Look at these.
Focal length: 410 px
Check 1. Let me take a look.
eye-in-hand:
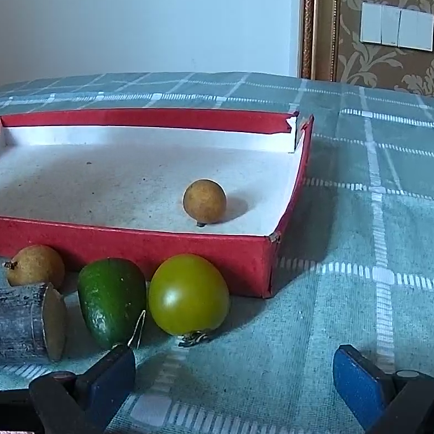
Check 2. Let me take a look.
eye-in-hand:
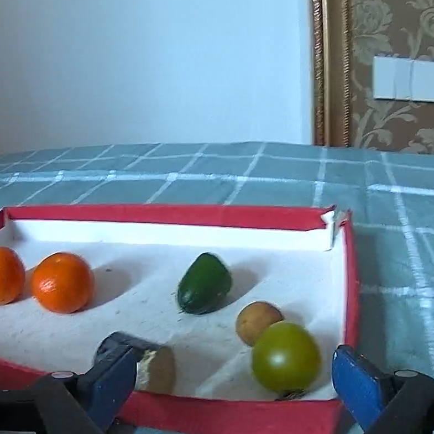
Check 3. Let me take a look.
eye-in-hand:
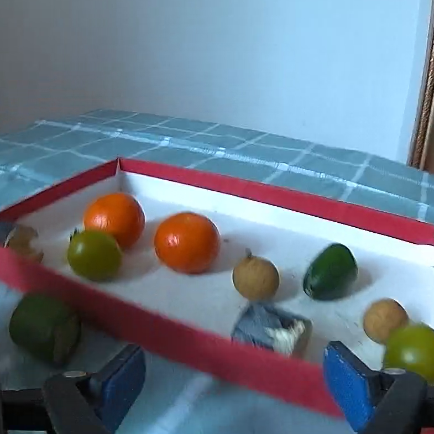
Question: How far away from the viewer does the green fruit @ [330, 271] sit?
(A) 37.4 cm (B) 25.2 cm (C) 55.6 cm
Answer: (B) 25.2 cm

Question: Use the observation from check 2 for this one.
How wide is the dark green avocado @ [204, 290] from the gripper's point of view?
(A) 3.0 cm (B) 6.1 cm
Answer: (A) 3.0 cm

